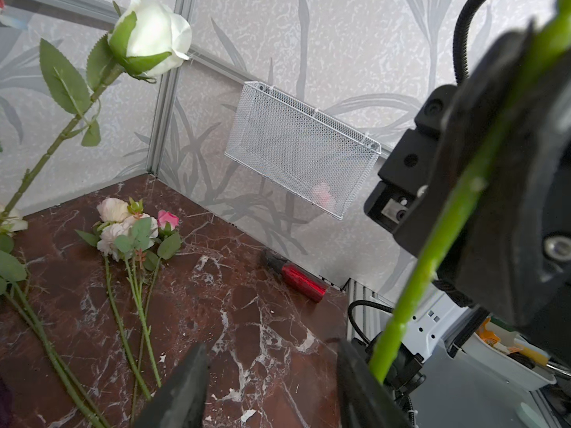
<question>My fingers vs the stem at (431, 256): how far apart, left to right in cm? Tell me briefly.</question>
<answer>About 4.4 cm to the right.</answer>
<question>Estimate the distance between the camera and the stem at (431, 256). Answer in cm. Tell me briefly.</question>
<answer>About 7.1 cm.</answer>
